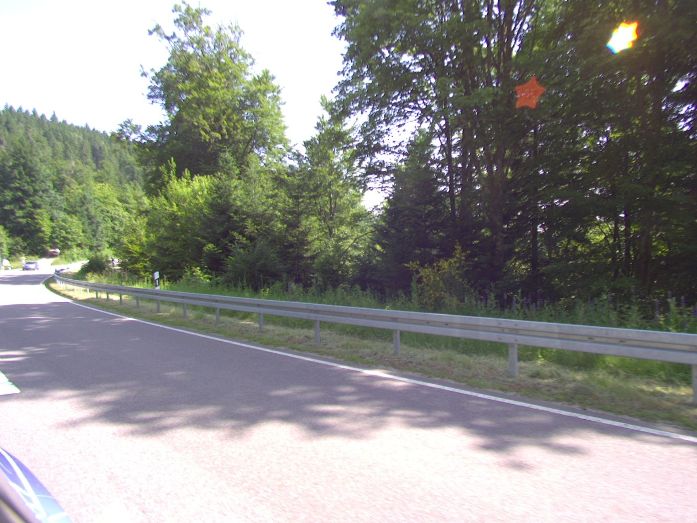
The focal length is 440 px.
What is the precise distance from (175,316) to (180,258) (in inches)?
621

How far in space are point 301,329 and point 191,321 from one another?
3391 millimetres

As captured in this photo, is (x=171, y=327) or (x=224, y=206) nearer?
(x=171, y=327)

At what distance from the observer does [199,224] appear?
101 ft

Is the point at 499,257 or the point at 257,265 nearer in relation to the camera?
the point at 499,257

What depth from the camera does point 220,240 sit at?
25762mm

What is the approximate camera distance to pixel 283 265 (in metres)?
21.9

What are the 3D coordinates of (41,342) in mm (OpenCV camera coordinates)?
(-6371, 1643, 9468)

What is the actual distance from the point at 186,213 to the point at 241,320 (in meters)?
17.3

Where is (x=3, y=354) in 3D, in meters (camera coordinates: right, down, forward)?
(-6.10, 1.61, 8.09)

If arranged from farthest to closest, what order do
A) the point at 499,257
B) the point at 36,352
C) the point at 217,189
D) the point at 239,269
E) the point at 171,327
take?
the point at 217,189 → the point at 239,269 → the point at 499,257 → the point at 171,327 → the point at 36,352

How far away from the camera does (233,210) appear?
84.9 ft

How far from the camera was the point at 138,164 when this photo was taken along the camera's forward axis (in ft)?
125

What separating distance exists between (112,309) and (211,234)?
10.3 meters

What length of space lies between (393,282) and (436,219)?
10.2 ft

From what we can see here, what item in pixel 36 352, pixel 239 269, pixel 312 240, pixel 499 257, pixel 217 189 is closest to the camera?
pixel 36 352

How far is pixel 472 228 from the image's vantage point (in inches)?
637

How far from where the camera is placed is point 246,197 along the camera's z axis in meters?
25.0

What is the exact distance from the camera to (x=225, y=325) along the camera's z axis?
11233mm

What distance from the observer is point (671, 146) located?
41.0 feet

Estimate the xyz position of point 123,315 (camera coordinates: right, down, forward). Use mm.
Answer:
(-7422, 1736, 14895)

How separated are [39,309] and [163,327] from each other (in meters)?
9.04

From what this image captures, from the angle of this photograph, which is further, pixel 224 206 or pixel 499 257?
pixel 224 206
